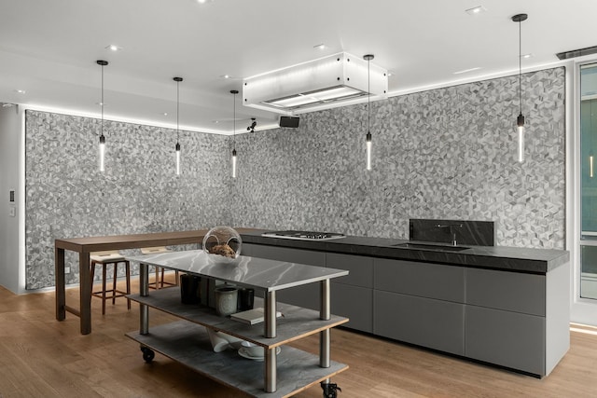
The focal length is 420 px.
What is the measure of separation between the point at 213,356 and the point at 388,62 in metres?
3.30

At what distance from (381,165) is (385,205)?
1.81ft

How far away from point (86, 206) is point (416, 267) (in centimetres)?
504

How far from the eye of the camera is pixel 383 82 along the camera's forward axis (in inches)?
179

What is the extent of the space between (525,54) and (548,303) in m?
2.42

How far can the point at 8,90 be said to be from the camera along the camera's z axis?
4887 mm

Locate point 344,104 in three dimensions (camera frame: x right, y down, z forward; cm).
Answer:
(67, -137, 614)

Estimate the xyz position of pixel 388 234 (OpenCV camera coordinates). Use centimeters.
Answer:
(121, 47, 565)

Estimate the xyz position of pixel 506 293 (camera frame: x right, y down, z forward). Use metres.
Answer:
(1.60, 0.73, 3.25)

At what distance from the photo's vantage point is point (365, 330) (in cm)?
410

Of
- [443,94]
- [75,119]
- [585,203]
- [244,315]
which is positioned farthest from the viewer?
[75,119]

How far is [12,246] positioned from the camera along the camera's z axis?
19.5 feet

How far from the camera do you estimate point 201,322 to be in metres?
2.82

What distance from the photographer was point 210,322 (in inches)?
111

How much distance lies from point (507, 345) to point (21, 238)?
6009 mm

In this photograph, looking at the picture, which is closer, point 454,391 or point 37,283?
point 454,391

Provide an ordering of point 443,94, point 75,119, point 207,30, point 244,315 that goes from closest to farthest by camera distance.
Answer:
point 244,315, point 207,30, point 443,94, point 75,119

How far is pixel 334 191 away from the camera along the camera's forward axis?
20.7ft

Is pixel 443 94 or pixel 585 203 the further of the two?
pixel 443 94

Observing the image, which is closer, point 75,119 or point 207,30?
point 207,30

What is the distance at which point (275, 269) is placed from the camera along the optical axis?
2.96 metres

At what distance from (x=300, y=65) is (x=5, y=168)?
4767mm

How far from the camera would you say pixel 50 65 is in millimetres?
4379
